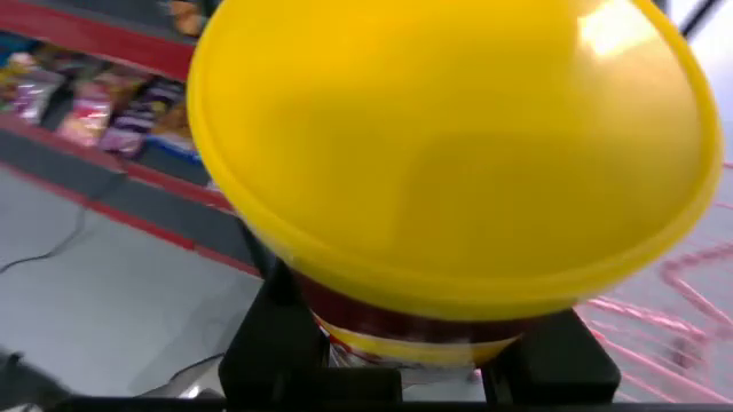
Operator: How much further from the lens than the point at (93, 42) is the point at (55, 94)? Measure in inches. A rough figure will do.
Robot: 20 inches.
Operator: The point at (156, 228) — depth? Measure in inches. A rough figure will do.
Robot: 49 inches.
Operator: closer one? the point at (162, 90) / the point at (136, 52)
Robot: The point at (136, 52).
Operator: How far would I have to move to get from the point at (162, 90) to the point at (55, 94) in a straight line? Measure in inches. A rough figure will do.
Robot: 11 inches.
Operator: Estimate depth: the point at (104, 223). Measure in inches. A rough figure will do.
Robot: 53 inches.
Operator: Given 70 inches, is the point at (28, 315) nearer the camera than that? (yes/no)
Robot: Yes.
